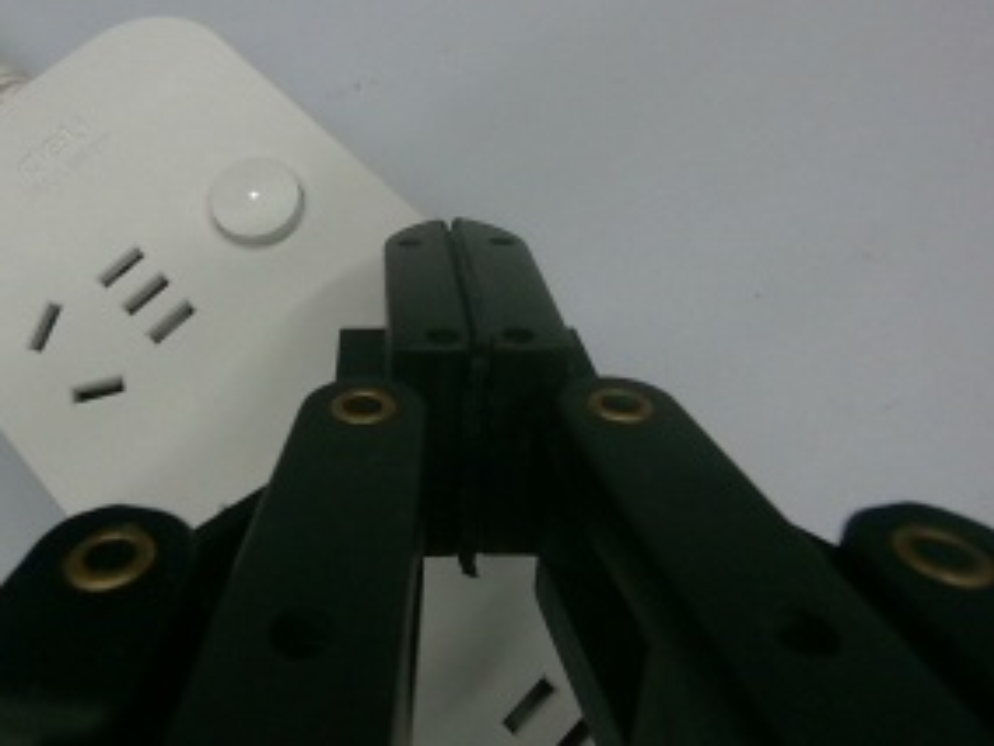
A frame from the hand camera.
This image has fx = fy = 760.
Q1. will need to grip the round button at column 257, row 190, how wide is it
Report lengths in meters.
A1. 0.014 m

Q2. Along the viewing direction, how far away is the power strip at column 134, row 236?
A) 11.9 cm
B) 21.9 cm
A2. A)

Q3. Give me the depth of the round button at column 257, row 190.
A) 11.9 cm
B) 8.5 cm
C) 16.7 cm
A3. A)

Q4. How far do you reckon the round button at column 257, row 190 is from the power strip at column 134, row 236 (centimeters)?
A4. 2.1 cm

